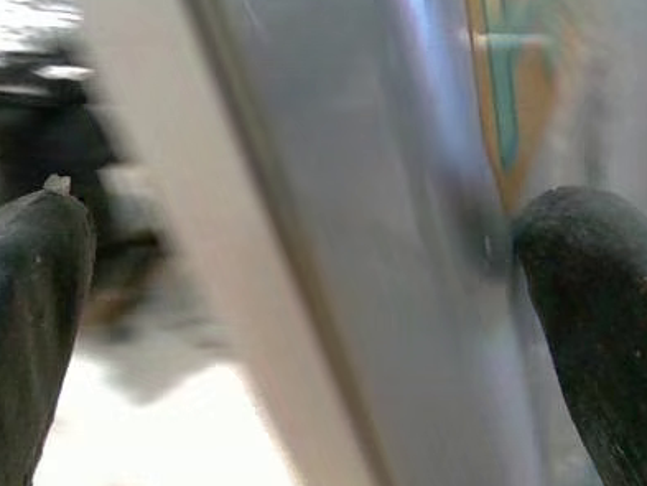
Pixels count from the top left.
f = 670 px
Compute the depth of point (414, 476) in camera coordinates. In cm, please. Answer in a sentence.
Relative to the camera, point (414, 476) sits at a depth of 11.5cm.
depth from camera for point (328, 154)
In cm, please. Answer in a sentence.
The image puts point (328, 154) at a depth of 8.9cm.
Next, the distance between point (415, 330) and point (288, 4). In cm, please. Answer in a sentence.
The actual distance between point (415, 330) and point (288, 4) is close to 5.0cm.
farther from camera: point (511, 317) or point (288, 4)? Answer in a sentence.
Ranking point (511, 317) and point (288, 4) by depth, the farther comes out as point (511, 317).
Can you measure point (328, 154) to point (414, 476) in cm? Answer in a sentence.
Point (328, 154) and point (414, 476) sit about 5.7cm from each other.
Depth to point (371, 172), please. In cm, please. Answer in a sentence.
The z-distance from the camera to point (371, 172) is 9.2cm.
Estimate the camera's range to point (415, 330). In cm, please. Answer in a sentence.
Point (415, 330) is at a depth of 10.2cm.
